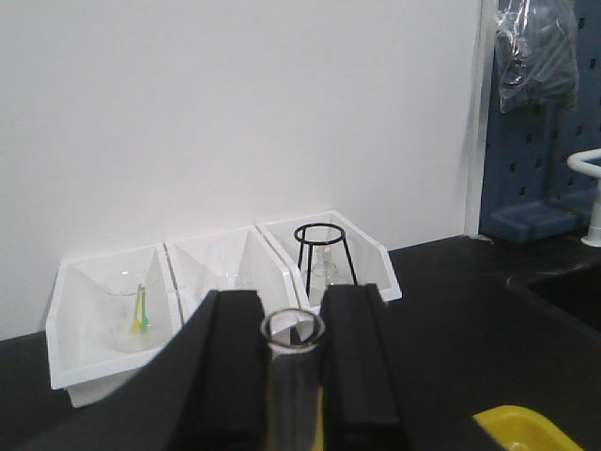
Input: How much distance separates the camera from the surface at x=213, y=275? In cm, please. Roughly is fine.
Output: about 82 cm
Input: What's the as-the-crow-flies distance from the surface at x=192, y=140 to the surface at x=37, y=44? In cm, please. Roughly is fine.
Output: about 24 cm
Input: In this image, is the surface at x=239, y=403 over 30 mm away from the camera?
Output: yes
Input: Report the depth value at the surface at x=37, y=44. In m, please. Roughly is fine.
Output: about 0.63 m
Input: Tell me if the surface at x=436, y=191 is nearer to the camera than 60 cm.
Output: no
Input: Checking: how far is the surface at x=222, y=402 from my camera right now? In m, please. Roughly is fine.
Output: about 0.08 m
